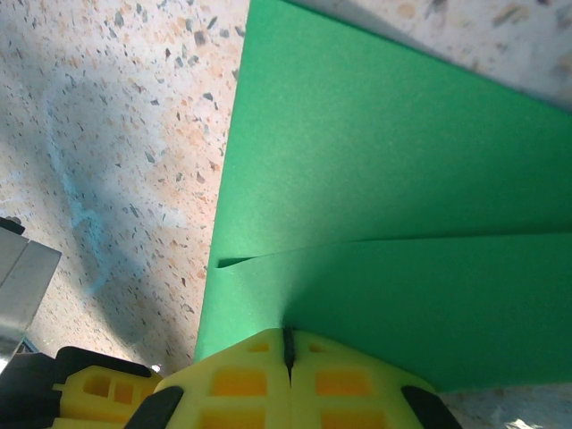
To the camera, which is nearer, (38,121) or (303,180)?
(303,180)

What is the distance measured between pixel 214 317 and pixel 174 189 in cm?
4.1

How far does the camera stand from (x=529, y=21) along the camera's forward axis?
4.1cm

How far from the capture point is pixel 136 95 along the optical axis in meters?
0.093

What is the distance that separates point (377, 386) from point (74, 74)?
0.121 meters

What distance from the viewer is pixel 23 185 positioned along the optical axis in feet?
0.599

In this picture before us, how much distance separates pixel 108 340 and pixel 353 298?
179 mm

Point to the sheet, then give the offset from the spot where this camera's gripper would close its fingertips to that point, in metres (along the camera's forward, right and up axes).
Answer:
(375, 179), offset (-0.033, 0.014, 0.041)

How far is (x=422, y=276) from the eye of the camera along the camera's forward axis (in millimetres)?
61

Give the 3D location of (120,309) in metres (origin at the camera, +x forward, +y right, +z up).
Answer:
(0.166, -0.080, -0.044)

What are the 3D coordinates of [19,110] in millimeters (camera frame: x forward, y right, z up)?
(146, -113, 46)

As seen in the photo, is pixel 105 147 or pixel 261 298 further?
pixel 105 147

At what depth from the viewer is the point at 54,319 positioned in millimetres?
262

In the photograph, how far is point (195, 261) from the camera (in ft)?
0.354

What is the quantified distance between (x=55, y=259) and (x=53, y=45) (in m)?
0.067

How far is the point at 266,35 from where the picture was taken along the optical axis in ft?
0.203

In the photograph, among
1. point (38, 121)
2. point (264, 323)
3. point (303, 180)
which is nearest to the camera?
point (303, 180)

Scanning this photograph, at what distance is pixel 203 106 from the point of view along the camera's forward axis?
8.0 centimetres
